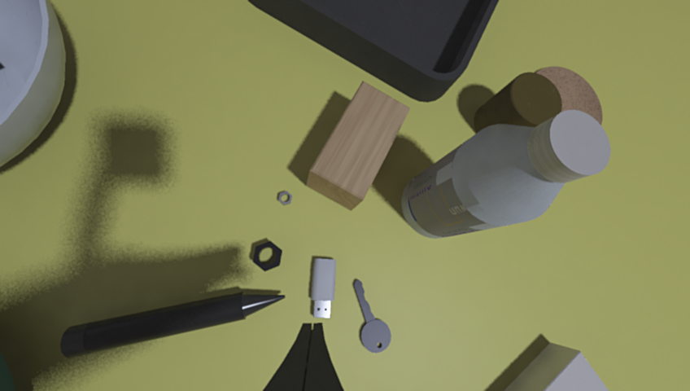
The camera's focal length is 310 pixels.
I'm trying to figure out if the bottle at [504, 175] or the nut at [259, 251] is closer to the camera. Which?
bottle
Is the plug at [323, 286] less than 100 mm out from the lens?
No.
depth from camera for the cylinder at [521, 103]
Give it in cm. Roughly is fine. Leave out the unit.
25
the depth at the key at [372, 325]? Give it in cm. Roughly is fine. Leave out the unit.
24
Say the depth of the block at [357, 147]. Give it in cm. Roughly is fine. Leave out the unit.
22
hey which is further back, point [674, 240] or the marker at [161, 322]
point [674, 240]
